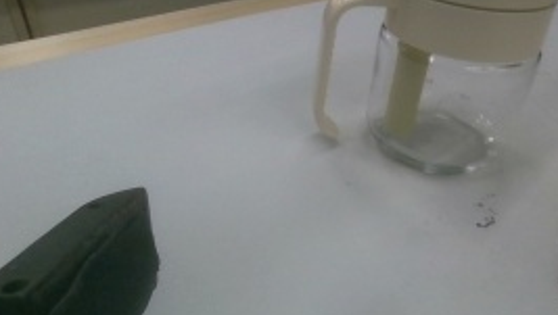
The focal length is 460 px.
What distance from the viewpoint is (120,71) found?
0.34 m

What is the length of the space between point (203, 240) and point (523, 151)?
20.0cm

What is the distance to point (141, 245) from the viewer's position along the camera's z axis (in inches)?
3.38

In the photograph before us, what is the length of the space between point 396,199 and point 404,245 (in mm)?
32

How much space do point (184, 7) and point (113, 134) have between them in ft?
4.66

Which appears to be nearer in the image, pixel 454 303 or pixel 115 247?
pixel 115 247

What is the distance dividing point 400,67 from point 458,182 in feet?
0.24

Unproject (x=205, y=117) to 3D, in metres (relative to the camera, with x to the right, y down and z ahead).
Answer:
(-0.045, -0.025, 0.291)

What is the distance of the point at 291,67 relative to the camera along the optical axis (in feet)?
1.16

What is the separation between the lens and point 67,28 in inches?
55.45

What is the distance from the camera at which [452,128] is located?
23.2 centimetres

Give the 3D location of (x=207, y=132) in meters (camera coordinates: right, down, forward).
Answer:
(-0.042, -0.015, 0.278)

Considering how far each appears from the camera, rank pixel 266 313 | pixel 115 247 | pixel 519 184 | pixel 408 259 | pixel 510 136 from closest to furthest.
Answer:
pixel 115 247 → pixel 266 313 → pixel 408 259 → pixel 519 184 → pixel 510 136

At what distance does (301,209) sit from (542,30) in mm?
143

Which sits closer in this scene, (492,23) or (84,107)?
(492,23)

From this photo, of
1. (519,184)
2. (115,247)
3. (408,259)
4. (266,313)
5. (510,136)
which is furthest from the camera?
(510,136)

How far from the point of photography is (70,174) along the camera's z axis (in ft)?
0.80

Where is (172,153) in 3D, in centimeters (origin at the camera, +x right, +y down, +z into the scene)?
(-5.9, -0.2, 26.0)

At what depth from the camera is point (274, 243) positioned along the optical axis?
207mm

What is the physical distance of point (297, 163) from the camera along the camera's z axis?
255mm

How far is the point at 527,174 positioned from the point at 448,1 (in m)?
0.12

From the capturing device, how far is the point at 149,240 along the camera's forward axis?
0.09 meters

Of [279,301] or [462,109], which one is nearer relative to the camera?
[279,301]
